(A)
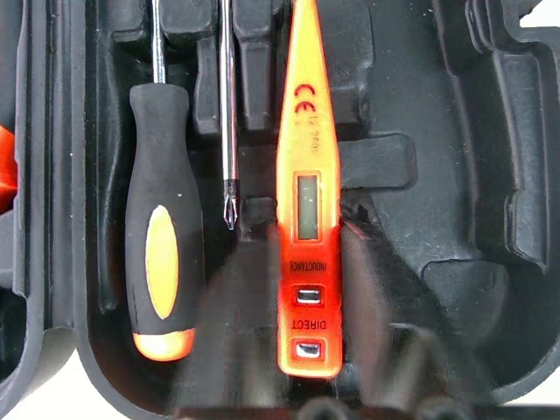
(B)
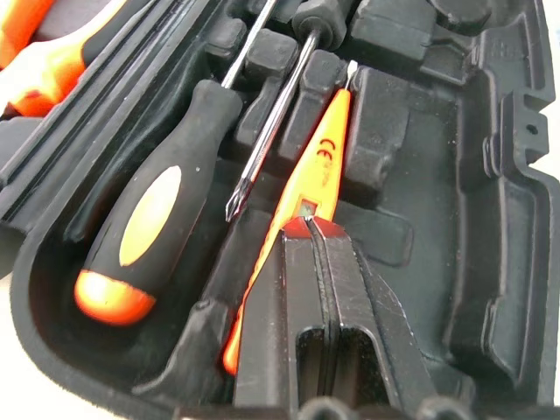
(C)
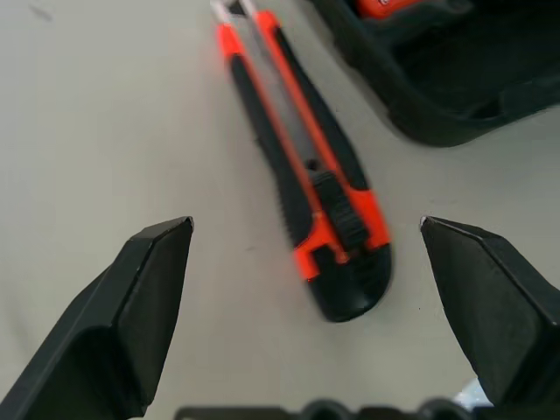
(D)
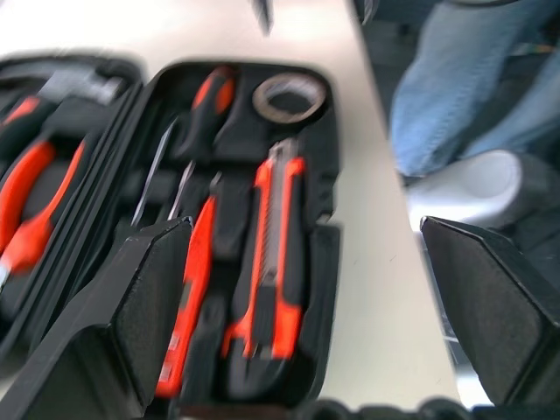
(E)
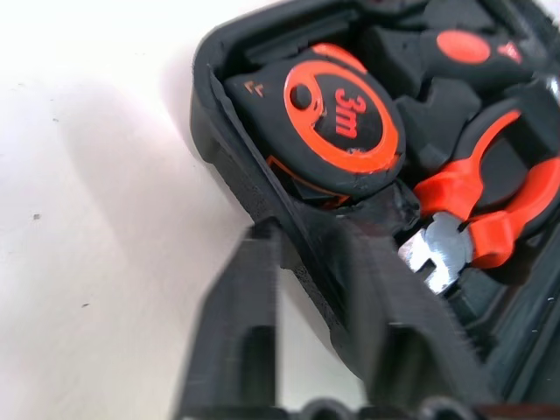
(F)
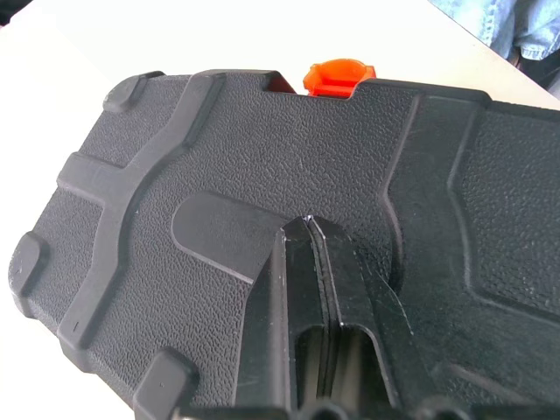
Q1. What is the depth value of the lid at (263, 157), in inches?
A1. 4.7

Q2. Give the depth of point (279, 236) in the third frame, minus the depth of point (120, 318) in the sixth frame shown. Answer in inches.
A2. 1.1

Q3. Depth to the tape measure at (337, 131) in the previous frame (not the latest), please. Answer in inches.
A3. 4.3

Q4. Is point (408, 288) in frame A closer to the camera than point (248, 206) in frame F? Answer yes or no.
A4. yes

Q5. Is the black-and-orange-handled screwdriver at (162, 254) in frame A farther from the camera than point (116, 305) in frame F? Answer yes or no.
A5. no

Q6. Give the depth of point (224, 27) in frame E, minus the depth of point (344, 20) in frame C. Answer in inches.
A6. -1.5

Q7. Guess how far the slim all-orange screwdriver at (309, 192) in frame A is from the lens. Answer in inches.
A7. 3.5

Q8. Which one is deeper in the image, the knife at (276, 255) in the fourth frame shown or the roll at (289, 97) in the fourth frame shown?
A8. roll

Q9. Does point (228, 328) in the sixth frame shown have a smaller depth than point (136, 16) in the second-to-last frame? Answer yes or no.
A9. yes

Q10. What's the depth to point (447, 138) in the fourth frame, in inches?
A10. 35.1

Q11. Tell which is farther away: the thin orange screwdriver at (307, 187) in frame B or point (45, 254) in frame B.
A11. thin orange screwdriver at (307, 187) in frame B

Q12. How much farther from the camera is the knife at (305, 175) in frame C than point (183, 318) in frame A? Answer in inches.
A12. 1.7

